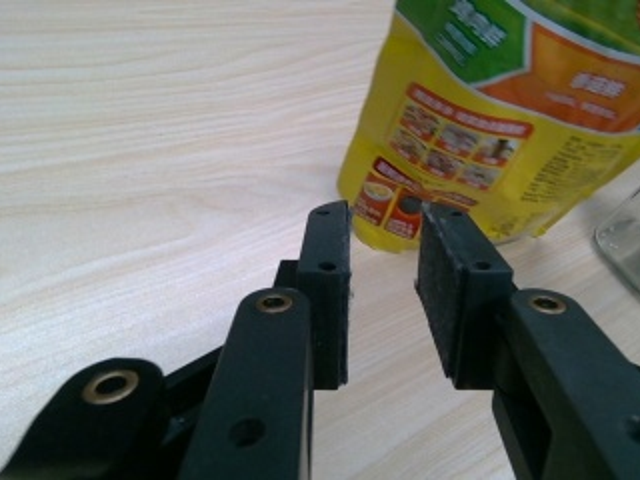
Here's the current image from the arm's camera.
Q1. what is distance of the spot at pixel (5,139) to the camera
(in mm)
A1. 221 millimeters.

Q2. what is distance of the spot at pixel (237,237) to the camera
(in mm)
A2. 213 millimeters.

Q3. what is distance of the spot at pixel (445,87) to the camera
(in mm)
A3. 154 millimeters.

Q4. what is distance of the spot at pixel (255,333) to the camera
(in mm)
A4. 69 millimeters.

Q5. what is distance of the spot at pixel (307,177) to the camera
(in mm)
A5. 247 millimeters.

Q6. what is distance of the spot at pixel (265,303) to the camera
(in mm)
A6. 77 millimeters.

